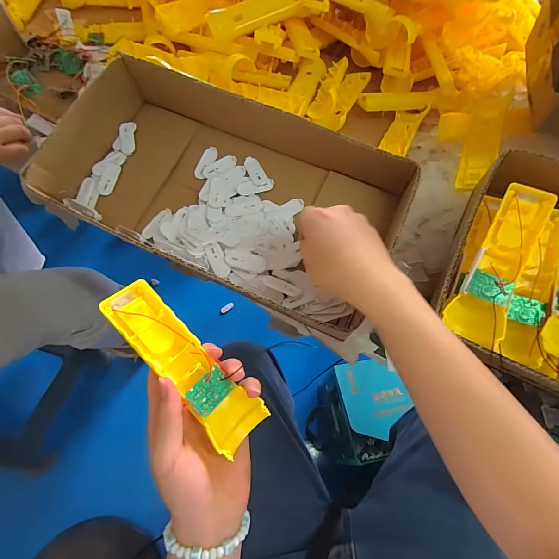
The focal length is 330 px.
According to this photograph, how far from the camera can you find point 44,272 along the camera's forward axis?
587 millimetres

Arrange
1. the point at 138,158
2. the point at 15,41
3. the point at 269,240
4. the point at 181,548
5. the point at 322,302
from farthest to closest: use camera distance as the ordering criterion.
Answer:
the point at 15,41, the point at 138,158, the point at 269,240, the point at 322,302, the point at 181,548

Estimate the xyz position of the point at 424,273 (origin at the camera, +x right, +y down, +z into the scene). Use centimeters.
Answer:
(17.9, -0.8, 40.5)

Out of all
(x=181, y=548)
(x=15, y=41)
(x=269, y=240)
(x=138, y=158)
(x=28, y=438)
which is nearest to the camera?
(x=181, y=548)

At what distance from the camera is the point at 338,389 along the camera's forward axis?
0.852 m

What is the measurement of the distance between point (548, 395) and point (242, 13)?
0.669 meters

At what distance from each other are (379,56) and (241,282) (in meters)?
0.456

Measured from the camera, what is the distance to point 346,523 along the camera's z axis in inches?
17.69

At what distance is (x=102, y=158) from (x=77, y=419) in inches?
32.87

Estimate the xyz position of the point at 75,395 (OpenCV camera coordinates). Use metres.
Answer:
(-0.586, 0.332, 0.940)

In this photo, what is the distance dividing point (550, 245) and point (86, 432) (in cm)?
118.9

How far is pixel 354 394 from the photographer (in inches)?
32.09

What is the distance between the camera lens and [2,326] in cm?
55.2

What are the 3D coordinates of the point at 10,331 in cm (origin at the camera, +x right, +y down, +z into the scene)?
(-46.2, 9.0, 56.4)

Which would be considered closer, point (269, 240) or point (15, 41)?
point (269, 240)

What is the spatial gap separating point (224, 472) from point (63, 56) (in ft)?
2.156

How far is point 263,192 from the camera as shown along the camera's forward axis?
1.450 ft

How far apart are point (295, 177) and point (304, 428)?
32.42 inches

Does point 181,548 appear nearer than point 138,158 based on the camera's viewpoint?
Yes

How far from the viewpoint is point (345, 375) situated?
0.828 m

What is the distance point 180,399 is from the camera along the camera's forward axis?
0.833ft

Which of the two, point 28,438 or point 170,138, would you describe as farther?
point 28,438

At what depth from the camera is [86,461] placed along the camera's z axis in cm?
100.1
